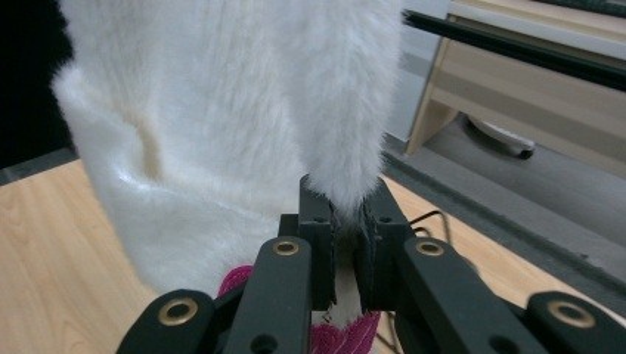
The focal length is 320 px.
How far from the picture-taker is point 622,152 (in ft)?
3.459

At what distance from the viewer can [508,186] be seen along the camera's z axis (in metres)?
1.489

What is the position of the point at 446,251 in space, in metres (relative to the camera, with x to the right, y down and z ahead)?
(0.029, 0.016, 0.069)

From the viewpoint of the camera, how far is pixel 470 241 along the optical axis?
466 mm

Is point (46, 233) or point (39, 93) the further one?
point (39, 93)

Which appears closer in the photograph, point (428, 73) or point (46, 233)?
point (46, 233)

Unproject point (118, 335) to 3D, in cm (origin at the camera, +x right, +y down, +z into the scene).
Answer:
(-20.2, 16.5, 33.2)

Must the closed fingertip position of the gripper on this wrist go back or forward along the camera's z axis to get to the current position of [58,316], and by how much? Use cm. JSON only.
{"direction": "forward", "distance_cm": 22.9}

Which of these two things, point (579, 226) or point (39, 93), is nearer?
point (579, 226)

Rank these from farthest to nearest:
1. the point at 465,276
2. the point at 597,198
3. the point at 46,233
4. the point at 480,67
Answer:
the point at 597,198 → the point at 480,67 → the point at 46,233 → the point at 465,276

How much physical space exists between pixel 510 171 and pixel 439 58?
27.32 inches

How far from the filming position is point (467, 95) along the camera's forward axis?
133.3 cm

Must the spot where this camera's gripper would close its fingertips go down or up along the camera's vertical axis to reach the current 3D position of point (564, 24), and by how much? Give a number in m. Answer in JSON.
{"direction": "up", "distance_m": 0.493}

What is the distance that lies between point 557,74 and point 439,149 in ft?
2.150

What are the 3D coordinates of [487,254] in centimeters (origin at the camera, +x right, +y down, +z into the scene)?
(24.9, 10.8, 45.0)

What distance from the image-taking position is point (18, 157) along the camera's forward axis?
57.17 inches

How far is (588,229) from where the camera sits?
4.295 feet

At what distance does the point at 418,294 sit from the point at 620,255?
166.1cm

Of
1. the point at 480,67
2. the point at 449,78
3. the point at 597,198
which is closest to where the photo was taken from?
the point at 480,67

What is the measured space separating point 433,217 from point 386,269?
45.3 cm

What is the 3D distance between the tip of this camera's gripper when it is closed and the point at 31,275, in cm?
44.0

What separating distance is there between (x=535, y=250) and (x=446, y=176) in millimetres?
467

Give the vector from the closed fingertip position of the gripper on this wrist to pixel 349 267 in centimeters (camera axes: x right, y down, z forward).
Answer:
(0.2, 1.8, -2.0)

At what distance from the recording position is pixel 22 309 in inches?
13.56

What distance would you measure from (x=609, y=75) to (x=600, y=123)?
415 mm

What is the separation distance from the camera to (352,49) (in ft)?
0.248

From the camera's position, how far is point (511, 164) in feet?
5.333
